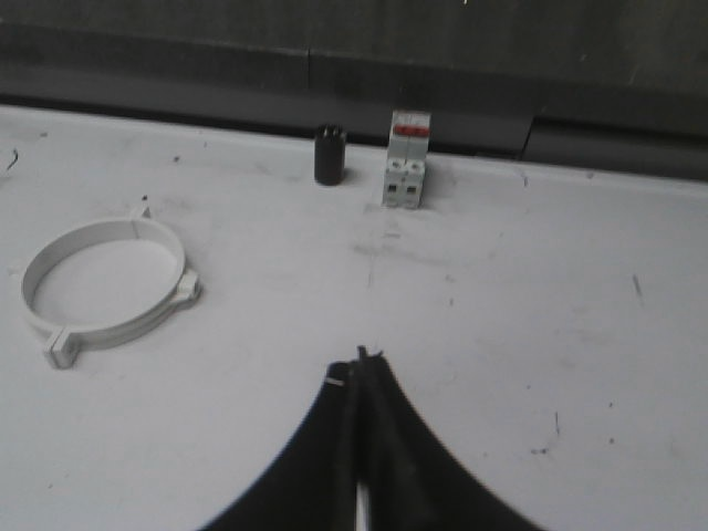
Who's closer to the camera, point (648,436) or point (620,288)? point (648,436)
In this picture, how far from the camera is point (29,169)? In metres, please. 0.537
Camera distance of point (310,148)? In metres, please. 0.582
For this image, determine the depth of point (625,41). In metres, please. 0.577
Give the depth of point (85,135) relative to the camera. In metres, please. 0.579
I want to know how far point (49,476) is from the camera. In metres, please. 0.324
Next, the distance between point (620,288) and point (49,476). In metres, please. 0.436
